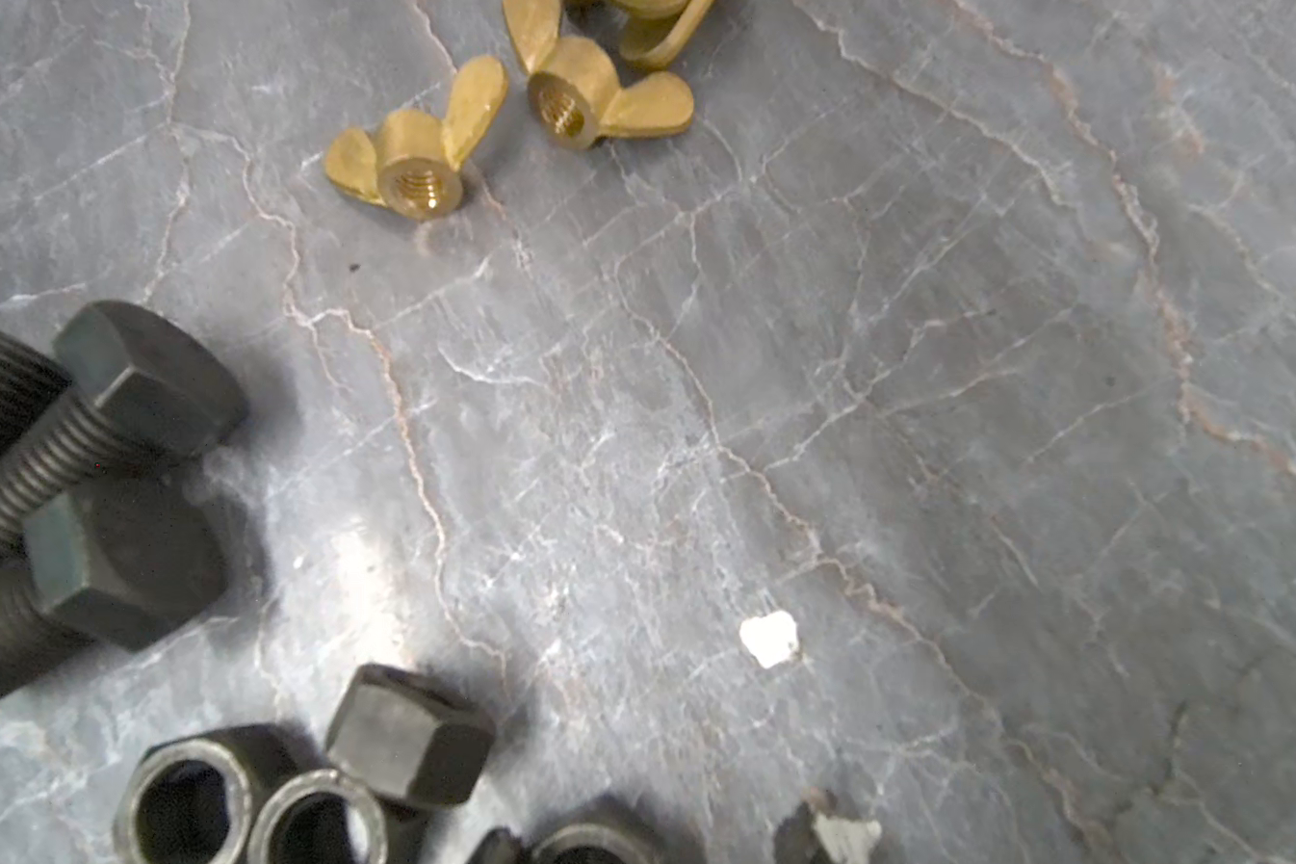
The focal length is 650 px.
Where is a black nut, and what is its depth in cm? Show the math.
Pixel: (409, 743)
Opposite edges: (339, 707), (480, 772)
Span in pixels = sqrt((480 - 339)**2 + (772 - 707)**2) = 155 px
Physical span ~ 2.1 cm
Distance = focal length * physical span / span in pixels = 650 * 2.1 / 155 = 8.8 cm
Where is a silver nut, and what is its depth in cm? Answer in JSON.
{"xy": [332, 863], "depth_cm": 10.1}
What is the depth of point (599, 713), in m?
0.104
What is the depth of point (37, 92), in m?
0.140
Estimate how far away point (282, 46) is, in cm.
13.9
